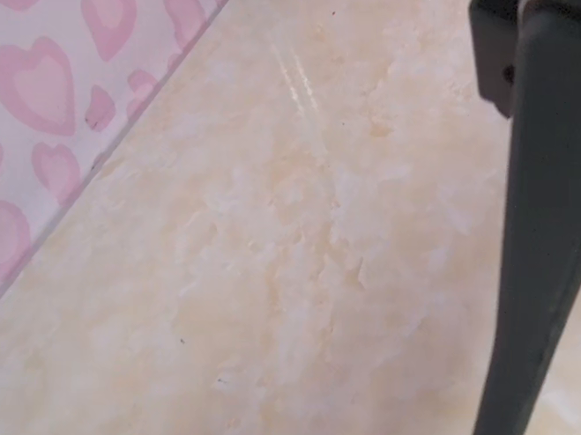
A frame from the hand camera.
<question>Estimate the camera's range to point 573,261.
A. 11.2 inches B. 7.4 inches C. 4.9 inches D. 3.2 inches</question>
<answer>D</answer>
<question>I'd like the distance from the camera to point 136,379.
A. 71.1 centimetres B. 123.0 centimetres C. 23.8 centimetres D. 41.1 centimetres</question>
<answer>D</answer>
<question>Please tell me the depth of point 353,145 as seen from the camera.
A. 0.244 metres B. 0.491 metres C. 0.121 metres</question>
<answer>B</answer>
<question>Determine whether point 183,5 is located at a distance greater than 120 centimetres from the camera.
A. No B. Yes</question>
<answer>A</answer>
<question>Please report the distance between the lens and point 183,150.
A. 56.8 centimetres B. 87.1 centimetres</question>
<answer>A</answer>
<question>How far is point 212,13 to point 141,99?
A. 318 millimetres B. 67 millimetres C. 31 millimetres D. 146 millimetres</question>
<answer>D</answer>
